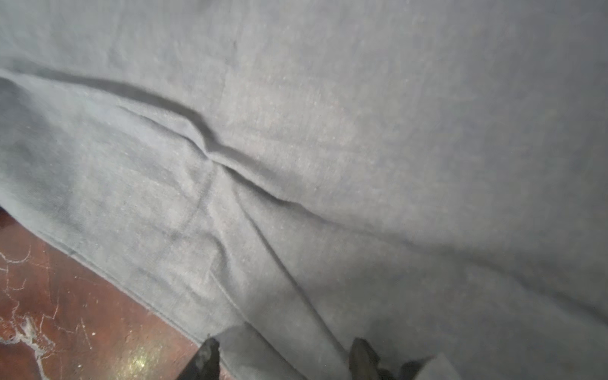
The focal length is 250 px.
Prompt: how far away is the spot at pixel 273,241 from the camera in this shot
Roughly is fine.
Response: 4 in.

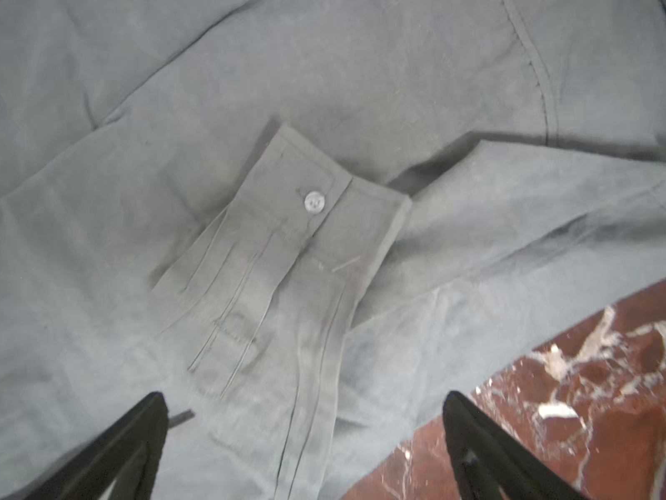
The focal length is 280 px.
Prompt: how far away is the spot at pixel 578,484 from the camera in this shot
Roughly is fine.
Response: 9 in.

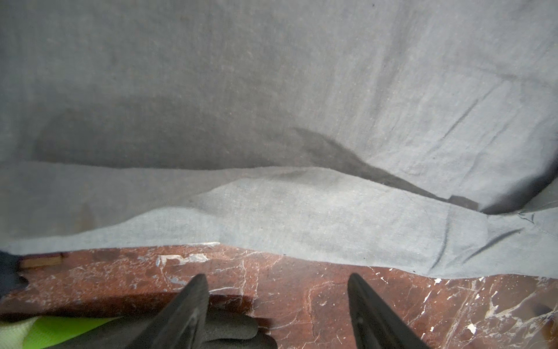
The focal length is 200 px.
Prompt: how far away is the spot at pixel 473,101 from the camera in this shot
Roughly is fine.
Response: 6 in.

